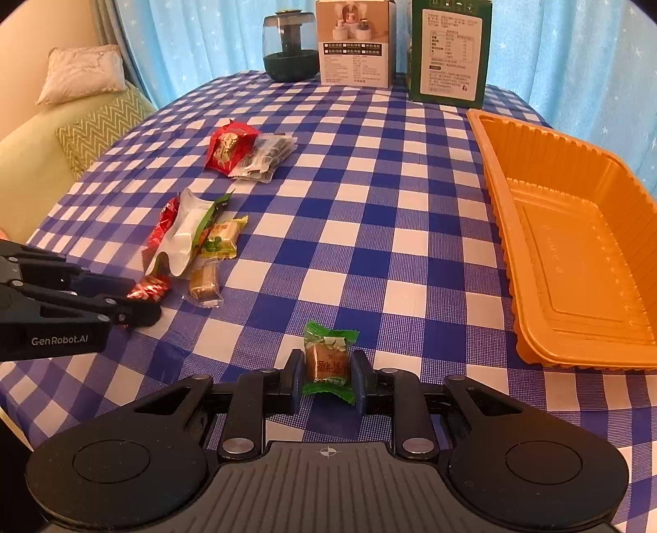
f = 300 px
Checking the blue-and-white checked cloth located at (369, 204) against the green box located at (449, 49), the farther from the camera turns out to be the green box.
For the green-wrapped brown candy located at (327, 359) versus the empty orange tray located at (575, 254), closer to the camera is the green-wrapped brown candy.
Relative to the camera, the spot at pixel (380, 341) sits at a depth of 18.0 centimeters.
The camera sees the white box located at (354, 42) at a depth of 43.1 centimeters.
